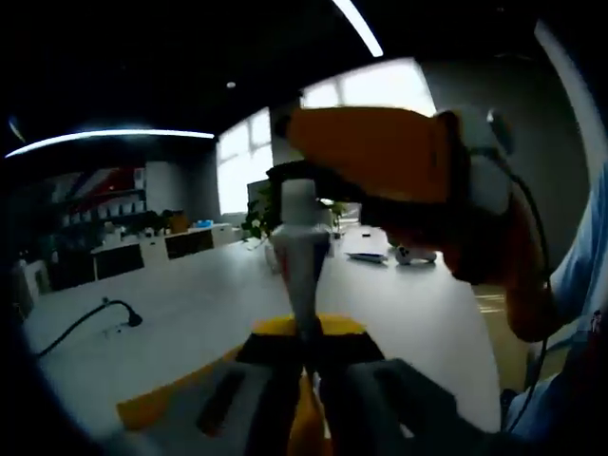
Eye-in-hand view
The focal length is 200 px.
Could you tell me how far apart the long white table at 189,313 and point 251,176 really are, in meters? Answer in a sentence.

The real-world distance between the long white table at 189,313 and point 251,176 is approximately 3.28 metres.

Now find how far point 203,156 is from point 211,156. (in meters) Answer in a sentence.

distance from point 211,156 to point 203,156 is roughly 0.39 metres

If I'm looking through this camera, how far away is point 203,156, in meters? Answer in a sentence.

The depth at point 203,156 is 4.15 metres.

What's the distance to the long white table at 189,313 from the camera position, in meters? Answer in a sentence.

Looking through the camera, the long white table at 189,313 is about 0.34 metres away.

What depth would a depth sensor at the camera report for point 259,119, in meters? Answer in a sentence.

The estimated depth of point 259,119 from the camera is 3.04 metres.

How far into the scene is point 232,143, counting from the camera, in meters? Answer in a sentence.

Point 232,143 is at a depth of 3.53 metres.

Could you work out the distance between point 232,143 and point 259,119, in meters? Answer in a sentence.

Between point 232,143 and point 259,119, the distance is 0.87 metres.

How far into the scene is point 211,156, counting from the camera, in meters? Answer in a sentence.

From where the picture was taken, point 211,156 is about 3.97 metres away.

